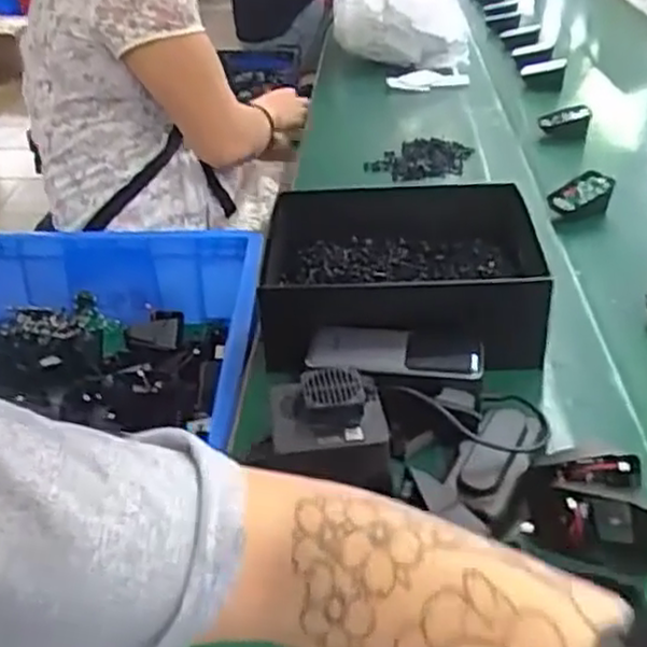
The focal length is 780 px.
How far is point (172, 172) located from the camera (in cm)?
105.0

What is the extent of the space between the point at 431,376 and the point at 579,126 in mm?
665

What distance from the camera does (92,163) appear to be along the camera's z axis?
3.331ft

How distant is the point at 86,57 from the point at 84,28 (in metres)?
0.038

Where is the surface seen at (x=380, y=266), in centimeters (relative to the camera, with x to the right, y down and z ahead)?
(5.4, -5.4, 73.3)

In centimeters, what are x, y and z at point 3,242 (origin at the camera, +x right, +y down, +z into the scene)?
(-40.5, -10.2, 96.1)

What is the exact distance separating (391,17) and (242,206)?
54.2cm

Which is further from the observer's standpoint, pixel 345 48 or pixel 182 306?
pixel 345 48

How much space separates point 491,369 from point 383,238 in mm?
195

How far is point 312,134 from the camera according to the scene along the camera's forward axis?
1399mm

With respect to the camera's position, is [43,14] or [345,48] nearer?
[43,14]

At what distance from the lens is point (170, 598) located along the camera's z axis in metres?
0.277

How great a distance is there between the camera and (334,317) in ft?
2.044

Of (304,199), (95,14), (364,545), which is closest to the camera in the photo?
(364,545)

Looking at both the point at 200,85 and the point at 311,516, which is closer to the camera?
the point at 311,516

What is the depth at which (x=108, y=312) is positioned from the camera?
991 mm

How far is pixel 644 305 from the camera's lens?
0.719 metres

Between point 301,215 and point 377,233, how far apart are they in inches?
3.07

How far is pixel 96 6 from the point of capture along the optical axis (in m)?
0.922

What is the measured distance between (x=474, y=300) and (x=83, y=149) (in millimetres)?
632

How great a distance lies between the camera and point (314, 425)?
21.01 inches

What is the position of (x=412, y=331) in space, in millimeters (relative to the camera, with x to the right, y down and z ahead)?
(70, 5, 617)

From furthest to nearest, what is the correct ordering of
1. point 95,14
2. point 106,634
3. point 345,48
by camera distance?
point 345,48 → point 95,14 → point 106,634
